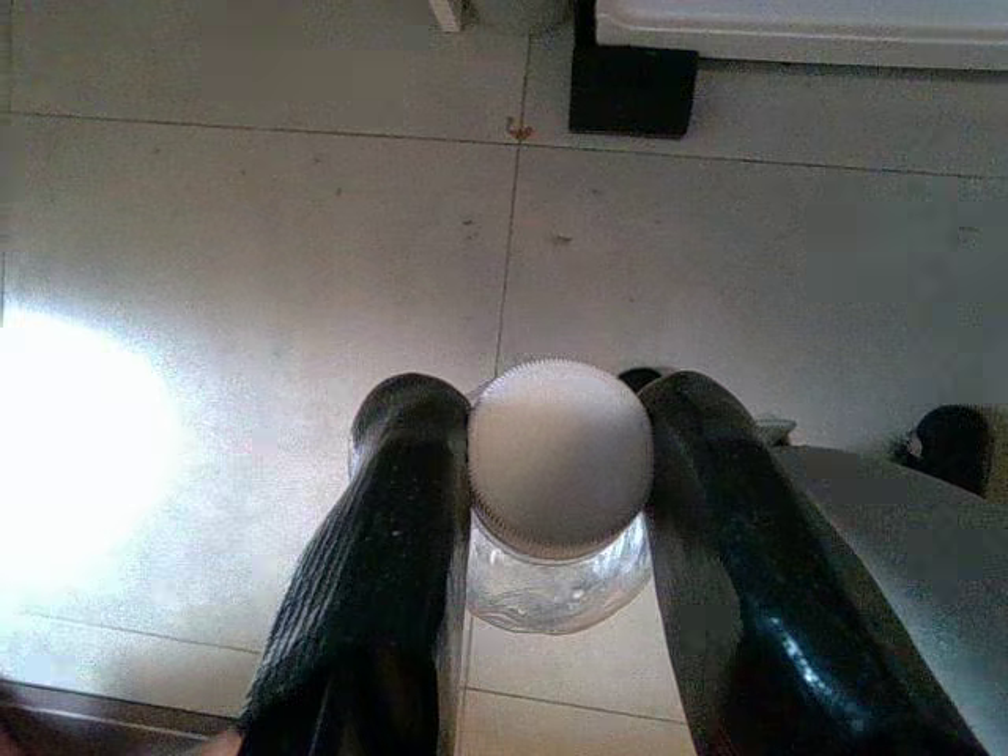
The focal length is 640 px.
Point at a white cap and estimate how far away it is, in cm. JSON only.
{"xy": [561, 460], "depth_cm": 8.7}
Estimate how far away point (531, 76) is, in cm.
64.4
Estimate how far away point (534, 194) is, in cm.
65.4
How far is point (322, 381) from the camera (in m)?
0.696
